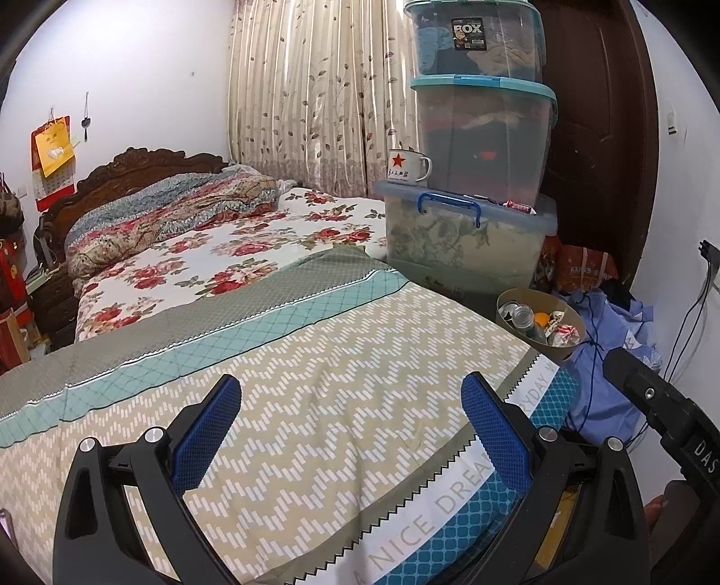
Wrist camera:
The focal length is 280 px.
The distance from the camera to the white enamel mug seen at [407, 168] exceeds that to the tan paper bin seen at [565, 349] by 0.228 m.
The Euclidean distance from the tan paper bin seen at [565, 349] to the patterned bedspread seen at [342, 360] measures 0.403 m.
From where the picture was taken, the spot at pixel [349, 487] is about 0.210 m away.
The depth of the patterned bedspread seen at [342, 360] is 0.369 m.
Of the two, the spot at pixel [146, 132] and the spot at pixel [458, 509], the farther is the spot at pixel [146, 132].
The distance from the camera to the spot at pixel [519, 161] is 0.483 m.
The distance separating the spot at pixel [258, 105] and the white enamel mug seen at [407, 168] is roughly 1.787 m.
